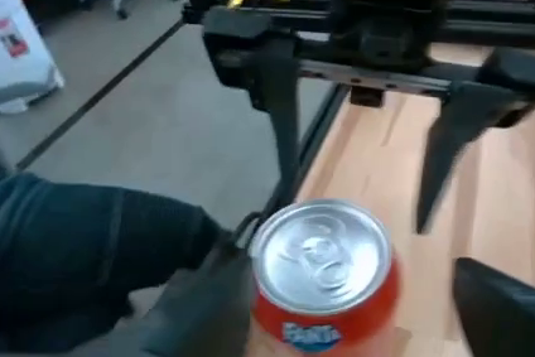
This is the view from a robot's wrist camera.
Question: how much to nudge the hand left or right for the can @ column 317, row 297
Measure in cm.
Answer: It's 1 cm to the left.

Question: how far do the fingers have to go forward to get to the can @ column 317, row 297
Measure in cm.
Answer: Approx. 3 cm.

